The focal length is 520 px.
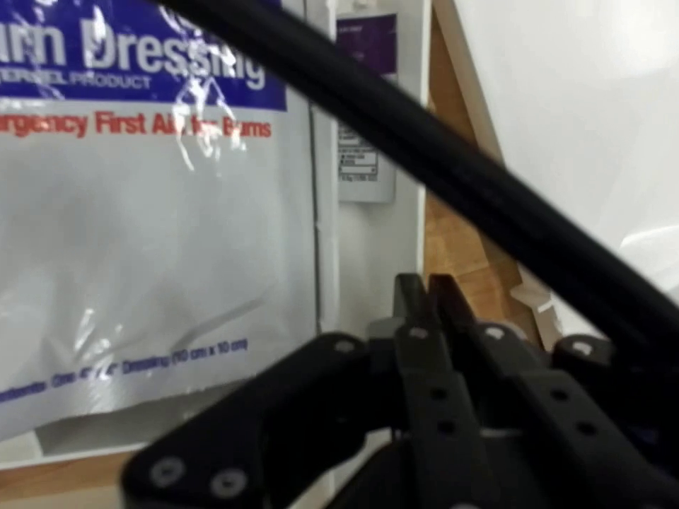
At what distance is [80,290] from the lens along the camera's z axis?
152mm

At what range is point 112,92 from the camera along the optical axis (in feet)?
0.474

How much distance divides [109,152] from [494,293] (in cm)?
16.2

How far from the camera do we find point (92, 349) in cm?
15.5

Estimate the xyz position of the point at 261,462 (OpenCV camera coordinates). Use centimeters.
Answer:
(-1.3, 3.6, 8.9)

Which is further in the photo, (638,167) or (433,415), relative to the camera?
(638,167)

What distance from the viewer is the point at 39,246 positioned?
5.78 inches

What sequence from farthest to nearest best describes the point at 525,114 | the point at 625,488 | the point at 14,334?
the point at 525,114 → the point at 14,334 → the point at 625,488

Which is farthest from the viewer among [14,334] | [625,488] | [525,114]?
[525,114]

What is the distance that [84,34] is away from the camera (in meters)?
0.139

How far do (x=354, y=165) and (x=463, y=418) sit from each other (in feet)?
0.398

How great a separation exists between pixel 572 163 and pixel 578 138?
0.010m

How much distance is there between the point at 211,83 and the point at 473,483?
5.09 inches

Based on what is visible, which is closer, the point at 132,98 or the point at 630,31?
the point at 132,98

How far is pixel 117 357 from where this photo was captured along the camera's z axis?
158 millimetres

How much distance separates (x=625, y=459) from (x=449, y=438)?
0.085 ft

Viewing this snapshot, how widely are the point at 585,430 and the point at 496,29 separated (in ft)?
0.543

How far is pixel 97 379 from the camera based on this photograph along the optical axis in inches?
6.15

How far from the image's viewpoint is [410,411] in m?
0.090

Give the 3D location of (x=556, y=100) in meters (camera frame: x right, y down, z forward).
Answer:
(0.089, -0.064, 0.214)

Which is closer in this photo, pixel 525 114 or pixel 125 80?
pixel 125 80

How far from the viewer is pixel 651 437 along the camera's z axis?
0.354 ft

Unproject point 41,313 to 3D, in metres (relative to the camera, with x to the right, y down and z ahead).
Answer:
(-0.086, 0.017, 0.148)
